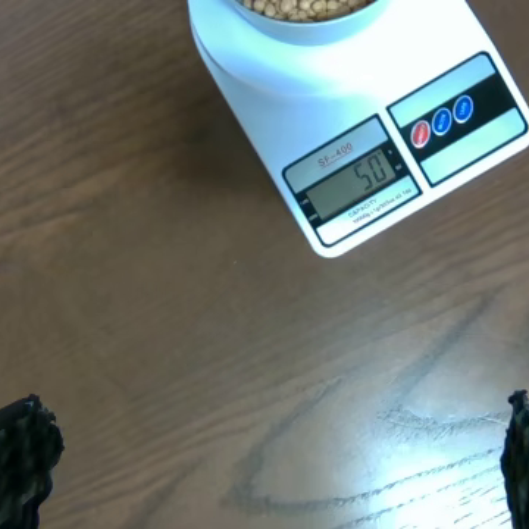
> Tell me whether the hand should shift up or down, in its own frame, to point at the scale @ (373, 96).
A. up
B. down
A.
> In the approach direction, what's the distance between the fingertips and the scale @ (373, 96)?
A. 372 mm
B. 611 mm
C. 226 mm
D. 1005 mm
C.
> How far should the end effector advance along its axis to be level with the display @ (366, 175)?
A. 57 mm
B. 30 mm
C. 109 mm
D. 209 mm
D.
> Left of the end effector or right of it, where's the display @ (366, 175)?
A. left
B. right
B.
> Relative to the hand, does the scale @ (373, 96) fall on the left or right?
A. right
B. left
A.
